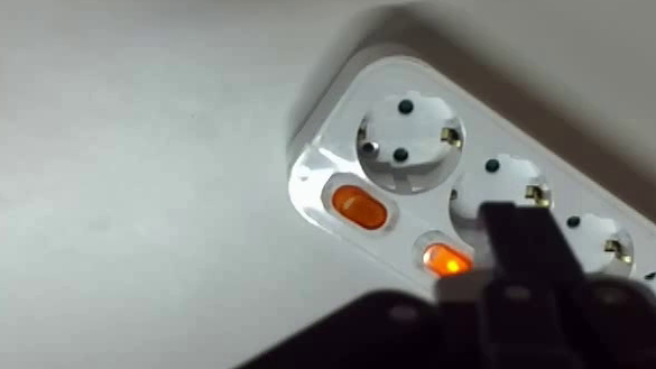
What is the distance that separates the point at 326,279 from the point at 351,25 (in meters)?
0.110

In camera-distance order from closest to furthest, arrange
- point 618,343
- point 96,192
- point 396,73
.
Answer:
point 618,343 → point 396,73 → point 96,192

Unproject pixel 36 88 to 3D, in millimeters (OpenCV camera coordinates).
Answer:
(-110, -37, 318)

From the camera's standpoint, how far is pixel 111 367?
359mm

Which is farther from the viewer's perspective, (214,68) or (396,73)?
(214,68)

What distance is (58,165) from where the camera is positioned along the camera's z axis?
0.328m

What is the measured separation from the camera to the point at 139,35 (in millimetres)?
315

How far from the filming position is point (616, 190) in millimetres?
354

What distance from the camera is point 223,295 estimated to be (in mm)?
353

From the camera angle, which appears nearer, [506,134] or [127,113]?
[506,134]

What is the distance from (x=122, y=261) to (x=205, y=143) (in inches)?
2.42

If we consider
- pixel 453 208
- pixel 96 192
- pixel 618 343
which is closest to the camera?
pixel 618 343

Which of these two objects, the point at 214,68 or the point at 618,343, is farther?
the point at 214,68

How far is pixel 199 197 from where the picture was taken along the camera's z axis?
0.338 meters

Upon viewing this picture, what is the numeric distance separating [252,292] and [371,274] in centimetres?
5.1

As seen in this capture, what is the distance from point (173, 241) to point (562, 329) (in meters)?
0.245

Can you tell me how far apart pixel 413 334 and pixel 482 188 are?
0.689ft

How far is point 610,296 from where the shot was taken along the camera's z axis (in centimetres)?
12.6

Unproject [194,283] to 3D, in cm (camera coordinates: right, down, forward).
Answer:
(-5.6, 4.1, 35.0)

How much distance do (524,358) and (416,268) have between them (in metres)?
0.210

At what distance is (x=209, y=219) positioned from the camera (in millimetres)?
342

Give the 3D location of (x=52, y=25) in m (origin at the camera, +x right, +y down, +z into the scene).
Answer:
(-0.102, -0.059, 0.310)

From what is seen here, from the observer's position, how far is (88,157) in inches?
12.93
